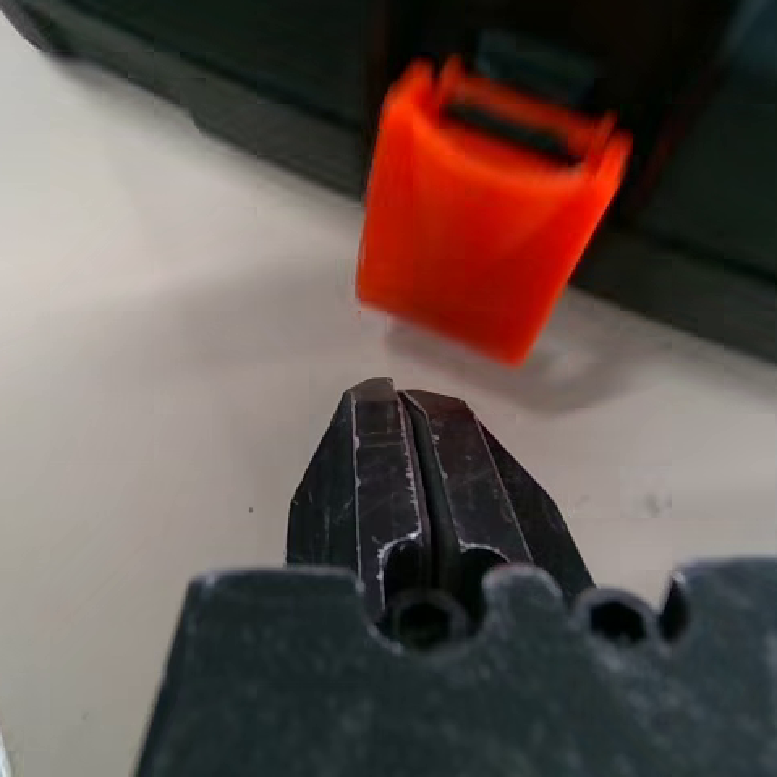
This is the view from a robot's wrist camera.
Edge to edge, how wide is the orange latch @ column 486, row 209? 2.7 centimetres
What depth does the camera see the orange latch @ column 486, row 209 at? 7.3 centimetres
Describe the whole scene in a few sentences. A worn black gripper with its jaws together reaches in from the bottom of the view over a cream-coloured surface. Beyond its tips is a slightly blurry orange part with a slot near its top, attached to a dark object that runs along the top of the view. Soft shadows fall on the pale surface.
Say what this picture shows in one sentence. A closed dark gripper points toward a bright orange, tab-like part attached to a dark object on a pale surface.
